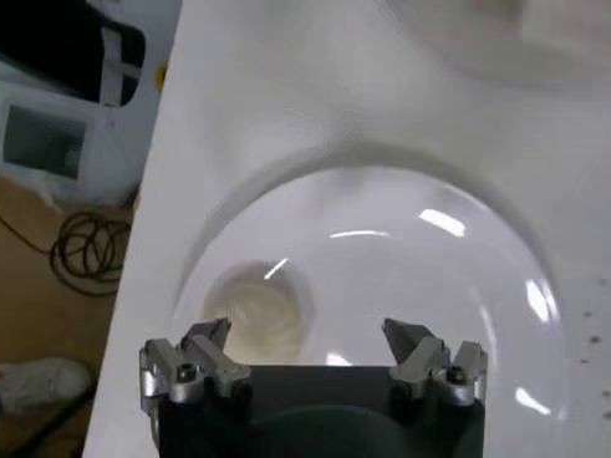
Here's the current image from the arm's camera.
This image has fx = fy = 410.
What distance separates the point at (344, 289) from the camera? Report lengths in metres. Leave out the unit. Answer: 0.342
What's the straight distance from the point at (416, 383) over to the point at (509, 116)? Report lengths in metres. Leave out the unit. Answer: 0.294
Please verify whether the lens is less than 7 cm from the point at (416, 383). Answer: no
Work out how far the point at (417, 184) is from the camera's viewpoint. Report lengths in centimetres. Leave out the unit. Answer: 32.9
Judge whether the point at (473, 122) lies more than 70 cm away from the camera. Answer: no
